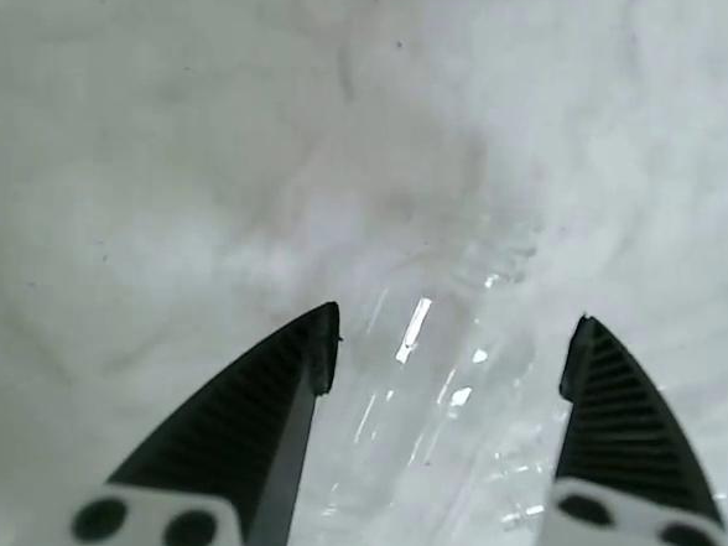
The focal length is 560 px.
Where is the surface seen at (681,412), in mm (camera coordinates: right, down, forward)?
(88, 39, 154)

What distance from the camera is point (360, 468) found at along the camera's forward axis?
0.163 m

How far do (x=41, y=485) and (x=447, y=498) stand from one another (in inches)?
4.70

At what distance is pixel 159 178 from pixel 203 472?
0.080 meters

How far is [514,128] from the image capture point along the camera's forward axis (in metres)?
0.133

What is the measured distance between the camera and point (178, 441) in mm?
91

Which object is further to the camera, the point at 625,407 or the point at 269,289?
the point at 269,289

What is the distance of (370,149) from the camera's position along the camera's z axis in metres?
0.135

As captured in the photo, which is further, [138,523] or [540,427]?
[540,427]

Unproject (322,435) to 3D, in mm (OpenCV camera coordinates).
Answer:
(-12, 46, 160)

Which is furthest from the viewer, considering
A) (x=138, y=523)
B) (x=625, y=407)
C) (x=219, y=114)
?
(x=219, y=114)

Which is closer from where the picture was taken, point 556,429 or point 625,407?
point 625,407

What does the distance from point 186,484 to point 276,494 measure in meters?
0.016

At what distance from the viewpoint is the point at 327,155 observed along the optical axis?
136mm

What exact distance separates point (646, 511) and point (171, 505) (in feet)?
0.207

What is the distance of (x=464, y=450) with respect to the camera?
6.29 inches

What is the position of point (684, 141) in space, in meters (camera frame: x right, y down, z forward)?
(0.077, -0.032, 0.132)

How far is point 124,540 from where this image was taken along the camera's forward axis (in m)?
0.070

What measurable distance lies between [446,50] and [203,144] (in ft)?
0.202

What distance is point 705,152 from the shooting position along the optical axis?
0.437ft

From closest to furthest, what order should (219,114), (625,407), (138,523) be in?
(138,523) → (625,407) → (219,114)

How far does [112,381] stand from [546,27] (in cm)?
14.3

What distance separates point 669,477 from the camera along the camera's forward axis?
8.2 cm
